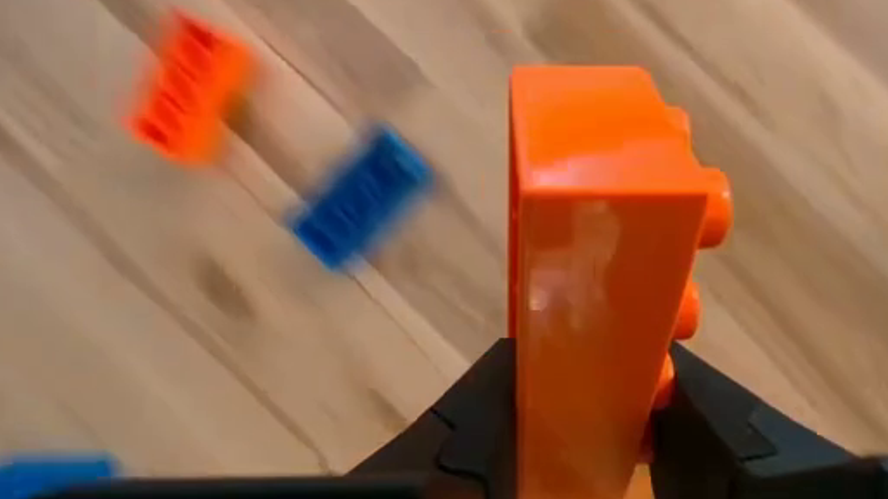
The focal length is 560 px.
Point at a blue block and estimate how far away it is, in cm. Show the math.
Pixel: (367, 193)
Edges: (312, 252), (411, 148)
Span in the image = √((411 − 312)² + (252 − 148)²) = 144 px
Real span ≈ 6.7 cm
Depth = focal length × real span / span in the image = 560 × 6.7 / 144 = 26.1 cm
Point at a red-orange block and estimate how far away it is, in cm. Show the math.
Pixel: (198, 78)
Edges: (165, 155), (217, 30)
Span in the image = √((217 − 165)² + (155 − 30)²) = 135 px
Real span ≈ 6.4 cm
Depth = focal length × real span / span in the image = 560 × 6.4 / 135 = 26.5 cm
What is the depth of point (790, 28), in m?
0.25
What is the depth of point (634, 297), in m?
0.07
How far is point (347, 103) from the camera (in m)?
0.28
